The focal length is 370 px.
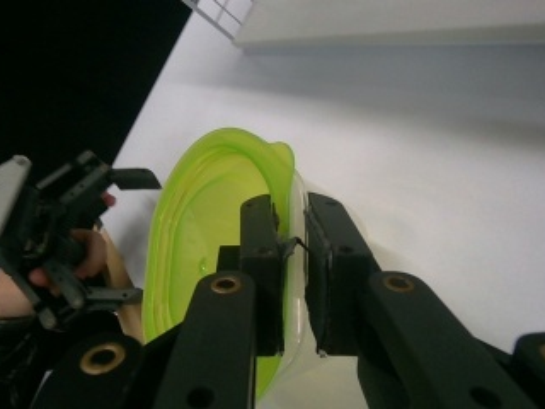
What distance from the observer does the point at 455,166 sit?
0.169 meters

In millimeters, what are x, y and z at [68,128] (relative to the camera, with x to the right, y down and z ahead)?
(-609, -227, 1074)

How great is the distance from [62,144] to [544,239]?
1.205 m

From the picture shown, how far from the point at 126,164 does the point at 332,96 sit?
1.069 feet

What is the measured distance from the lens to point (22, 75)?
37.86 inches

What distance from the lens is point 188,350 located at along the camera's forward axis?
57mm

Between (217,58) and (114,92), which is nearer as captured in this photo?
(217,58)

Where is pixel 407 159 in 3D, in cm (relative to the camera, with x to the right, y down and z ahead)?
(6.7, -2.2, 18.7)

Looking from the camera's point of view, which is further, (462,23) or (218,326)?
(462,23)

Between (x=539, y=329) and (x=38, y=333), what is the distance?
472 millimetres

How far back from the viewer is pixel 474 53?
180 mm

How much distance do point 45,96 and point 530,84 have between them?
3.819 ft

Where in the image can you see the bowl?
[203, 222]

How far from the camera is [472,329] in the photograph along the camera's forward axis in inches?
5.61

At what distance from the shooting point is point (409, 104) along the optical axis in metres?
0.197

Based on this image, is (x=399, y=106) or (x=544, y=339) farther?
(x=399, y=106)

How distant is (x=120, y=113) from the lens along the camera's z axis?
114.0 cm

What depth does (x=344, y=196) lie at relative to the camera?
20.7cm
